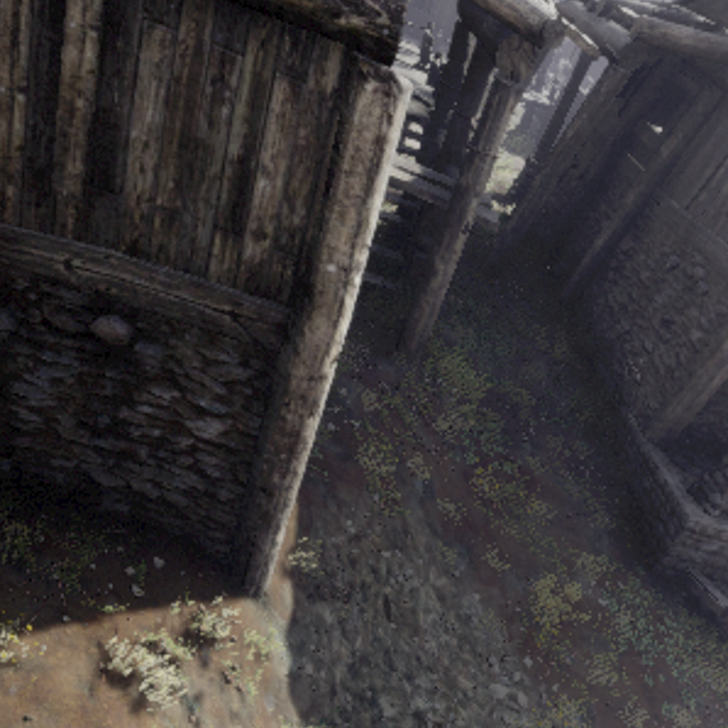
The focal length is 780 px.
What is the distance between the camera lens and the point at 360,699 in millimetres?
8785

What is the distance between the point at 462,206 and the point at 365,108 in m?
5.84

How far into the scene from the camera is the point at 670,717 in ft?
34.6

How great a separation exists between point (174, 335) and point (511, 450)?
8.16 meters

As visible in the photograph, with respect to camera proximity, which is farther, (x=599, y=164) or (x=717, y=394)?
(x=599, y=164)

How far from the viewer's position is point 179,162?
604 centimetres

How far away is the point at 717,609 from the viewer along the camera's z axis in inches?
474

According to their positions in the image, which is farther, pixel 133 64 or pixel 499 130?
pixel 499 130

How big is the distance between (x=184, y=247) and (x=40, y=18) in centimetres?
180

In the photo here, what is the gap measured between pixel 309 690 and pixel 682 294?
10.4 m

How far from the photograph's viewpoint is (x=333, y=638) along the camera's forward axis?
8.79 meters

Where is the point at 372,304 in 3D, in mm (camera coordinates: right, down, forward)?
(136, -957, 13477)

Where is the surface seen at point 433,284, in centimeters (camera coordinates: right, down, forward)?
(105, -115, 1209)

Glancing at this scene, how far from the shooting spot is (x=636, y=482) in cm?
1377

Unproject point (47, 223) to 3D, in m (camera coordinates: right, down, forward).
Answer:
(-2.48, -1.07, 6.26)

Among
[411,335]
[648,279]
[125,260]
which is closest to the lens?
[125,260]

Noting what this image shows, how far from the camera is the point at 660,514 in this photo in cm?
1282

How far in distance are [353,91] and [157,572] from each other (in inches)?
180

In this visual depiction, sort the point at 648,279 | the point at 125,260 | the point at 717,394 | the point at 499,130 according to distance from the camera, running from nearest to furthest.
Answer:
the point at 125,260
the point at 499,130
the point at 717,394
the point at 648,279

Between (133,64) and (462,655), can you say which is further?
(462,655)

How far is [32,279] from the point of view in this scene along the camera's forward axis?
21.2ft

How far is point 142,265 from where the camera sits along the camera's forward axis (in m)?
6.40

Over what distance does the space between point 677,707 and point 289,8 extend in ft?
32.9
